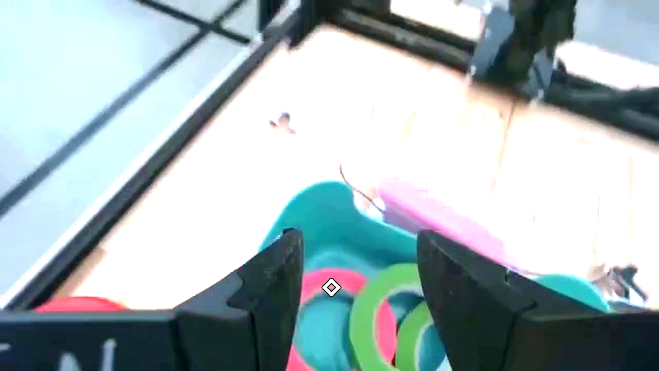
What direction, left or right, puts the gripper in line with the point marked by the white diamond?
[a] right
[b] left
[b] left
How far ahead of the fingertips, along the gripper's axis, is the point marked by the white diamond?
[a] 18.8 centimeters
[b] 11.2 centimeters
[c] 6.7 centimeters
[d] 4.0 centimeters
[a] 18.8 centimeters
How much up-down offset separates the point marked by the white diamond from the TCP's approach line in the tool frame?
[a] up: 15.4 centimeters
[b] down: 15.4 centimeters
[b] down: 15.4 centimeters
